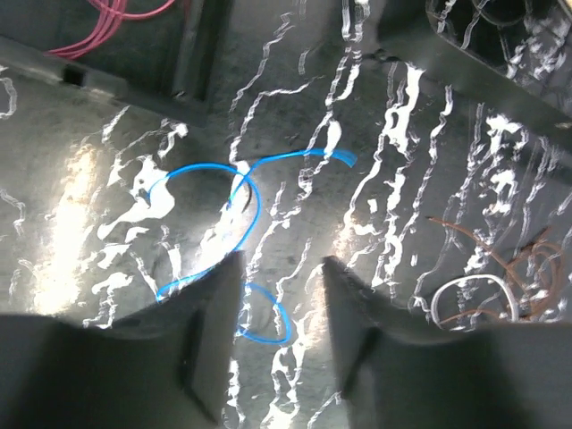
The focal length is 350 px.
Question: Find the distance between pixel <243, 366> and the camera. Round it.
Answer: 11 inches

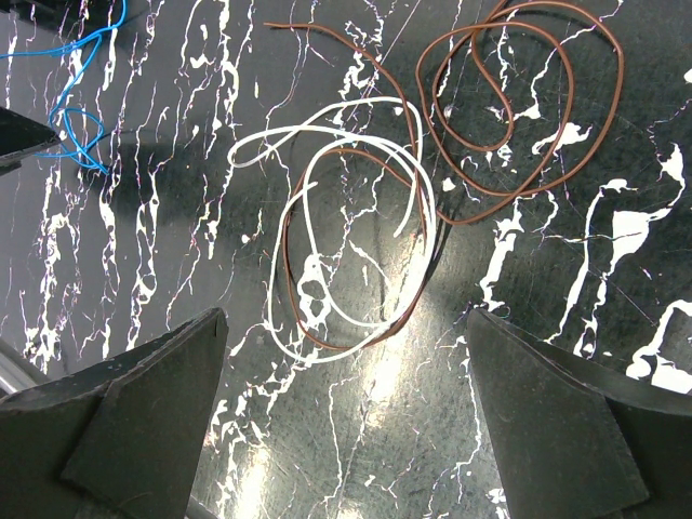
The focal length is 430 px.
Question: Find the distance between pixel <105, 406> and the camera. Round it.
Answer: 3 inches

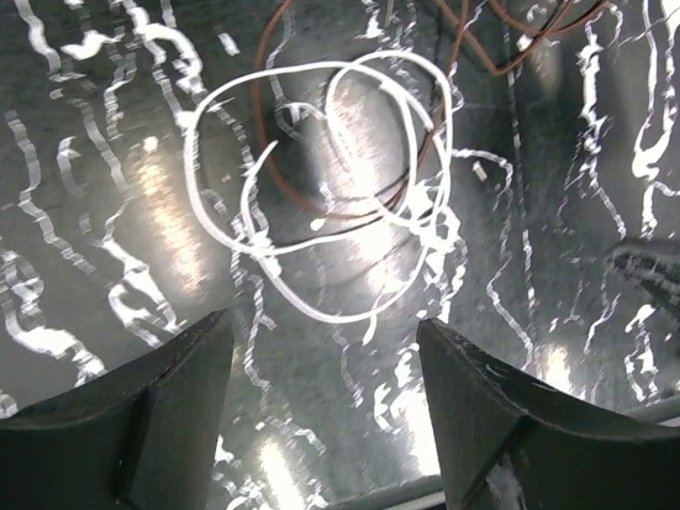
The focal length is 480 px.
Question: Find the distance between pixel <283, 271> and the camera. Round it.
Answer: 10 inches

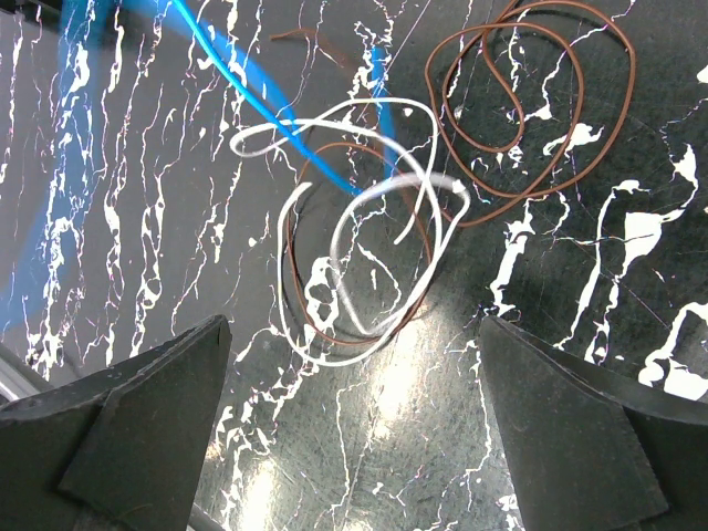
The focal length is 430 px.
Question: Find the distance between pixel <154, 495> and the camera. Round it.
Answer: 4 inches

